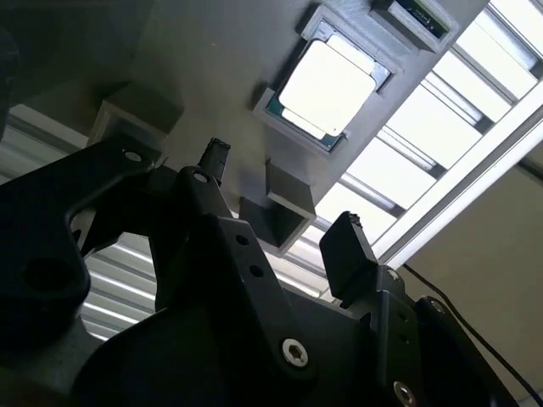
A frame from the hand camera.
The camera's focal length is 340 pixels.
### In this picture, how far from the camera is the spot at [330, 197]?
About 24.1 cm

### camera-to-spot at [453, 71] minus camera-to-spot at [97, 122]?
About 3.6 cm

### Quick one: the spot at [456, 72] or the spot at [413, 180], which is farther out from the camera?
The spot at [413, 180]

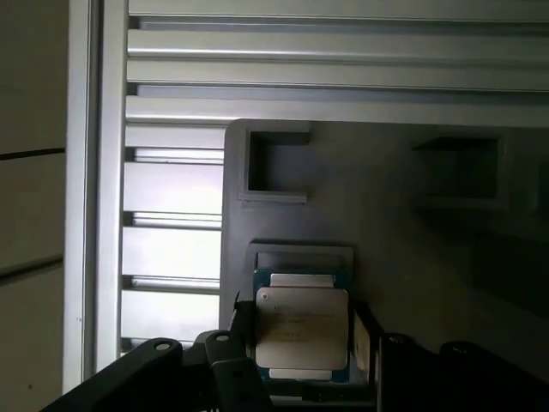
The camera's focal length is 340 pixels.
### In this picture, how far from the camera is the spot at [334, 360]?
About 15.3 cm

### camera-to-spot at [13, 390] minus camera-to-spot at [517, 226]?
About 89.2 cm

### Quick one: the spot at [177, 344] or the spot at [45, 221], which is farther out from the camera?
The spot at [45, 221]

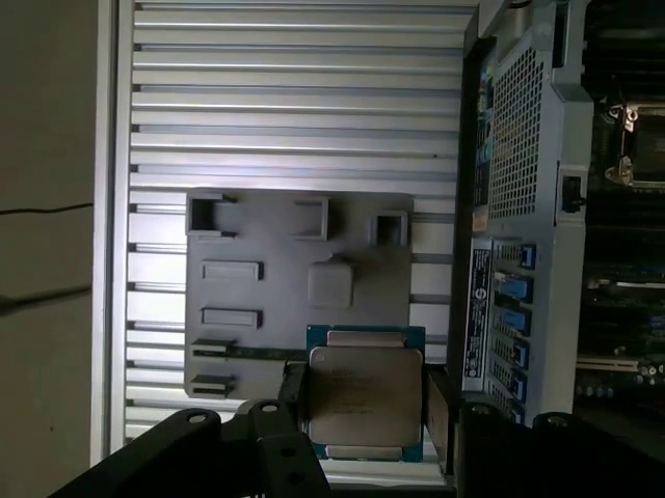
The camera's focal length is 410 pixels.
### In this picture, how far from the camera is the spot at [143, 323]?
About 41.4 cm

### camera-to-spot at [471, 306] minus camera-to-spot at [563, 203]?
About 15.4 cm

### Quick one: the spot at [295, 149] or the spot at [414, 377], which is farther out from the camera?
The spot at [295, 149]

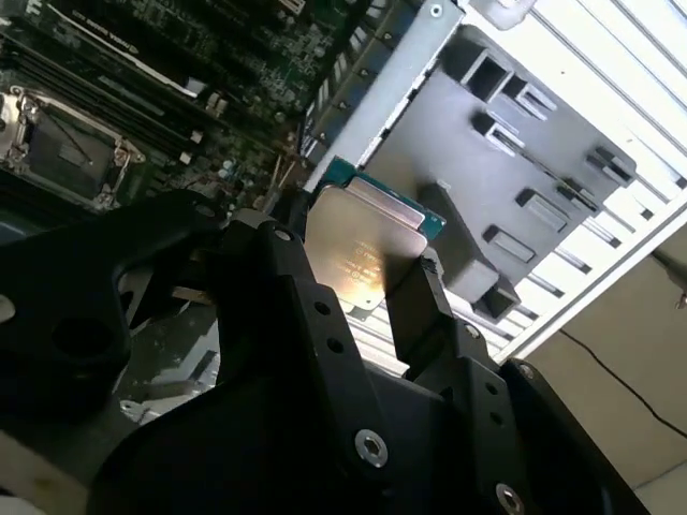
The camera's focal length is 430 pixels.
### In this picture, how far from the camera is the spot at [662, 378]?
About 178.1 cm

### camera-to-spot at [640, 151] minus camera-to-spot at [505, 413]?
About 30.9 cm

### Quick one: the spot at [104, 310] or the spot at [332, 239], which is farther out from the camera?
The spot at [332, 239]

